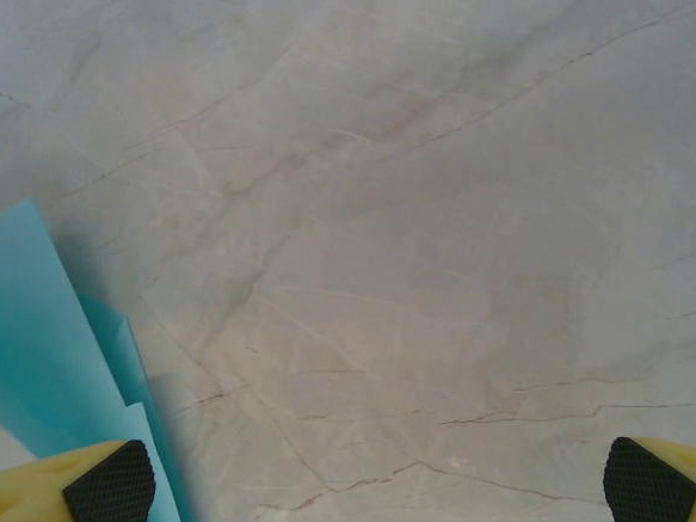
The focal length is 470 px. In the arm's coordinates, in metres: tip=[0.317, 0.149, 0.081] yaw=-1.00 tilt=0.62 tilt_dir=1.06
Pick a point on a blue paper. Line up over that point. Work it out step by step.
Blue paper: at (54, 344)
Going straight down, the gripper lands at: (442, 403)
Gap right in the picture ≈ -0.164 m
Gap up in the picture ≈ 0.020 m
Picture right, in the arm's axes = (cos(yaw), sin(yaw)) = (cos(-1.00), sin(-1.00)) = (0.540, -0.841)
Picture up, in the arm's axes = (-sin(yaw), cos(yaw)) = (0.841, 0.540)
Move = gap right × picture right + gap up × picture up = -0.164 × (0.540, -0.841) + 0.020 × (0.841, 0.540) = (-0.072, 0.149) m
Goal = tip + move = (0.317, 0.149) + (-0.072, 0.149) = (0.245, 0.298) m
Distance to move = √((-0.072)² + 0.149²) = 0.165 m
Already lined up (within 0.02 m)? 0.165 ≥ 0.02, so no
